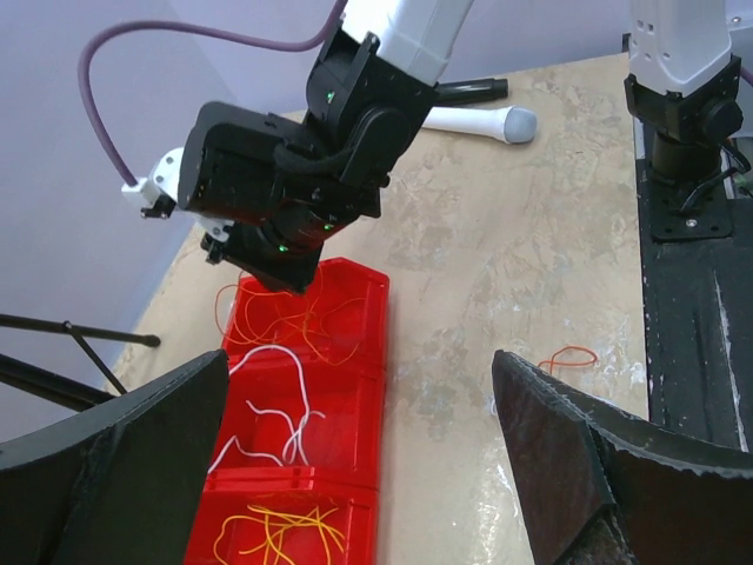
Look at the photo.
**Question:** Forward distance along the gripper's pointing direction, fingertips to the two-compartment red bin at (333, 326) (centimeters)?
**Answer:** 26.4 cm

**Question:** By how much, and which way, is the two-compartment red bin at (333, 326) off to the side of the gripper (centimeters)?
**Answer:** left 5.3 cm

